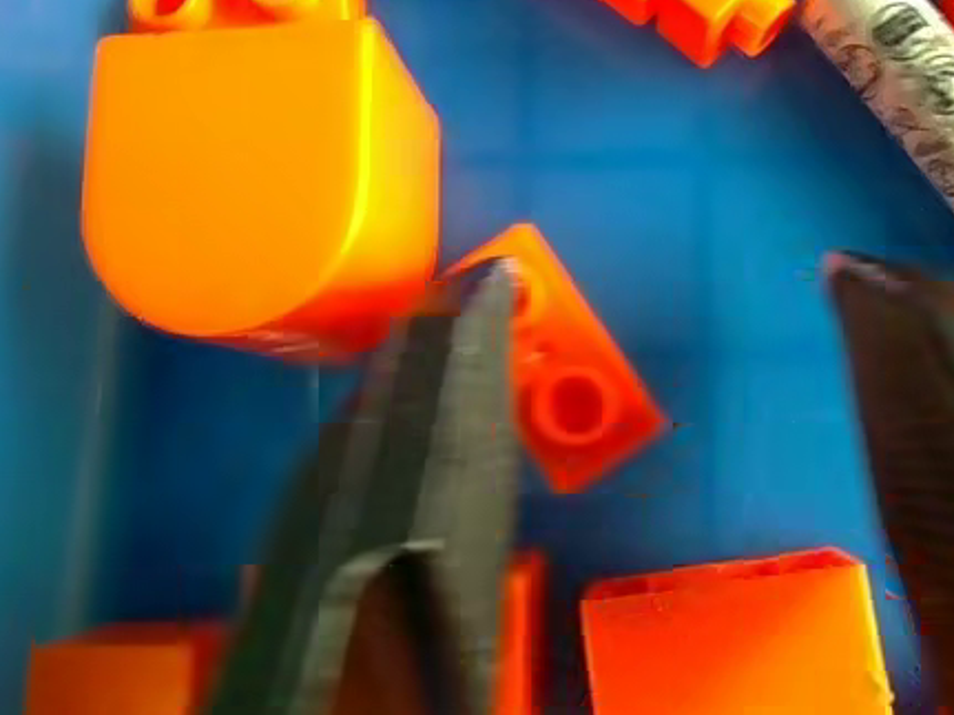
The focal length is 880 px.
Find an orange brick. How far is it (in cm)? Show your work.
Pixel: (727, 667)
Opposite edges: (591, 692), (880, 654)
Apparent span = √((880 − 591)² + (692 − 654)²) = 291 px
Real span ≈ 2.9 cm
Depth = focal length × real span ÷ apparent span = 880 × 2.9 ÷ 291 = 8.8 cm
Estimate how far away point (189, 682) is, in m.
0.09
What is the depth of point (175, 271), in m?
0.09
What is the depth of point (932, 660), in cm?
8.7
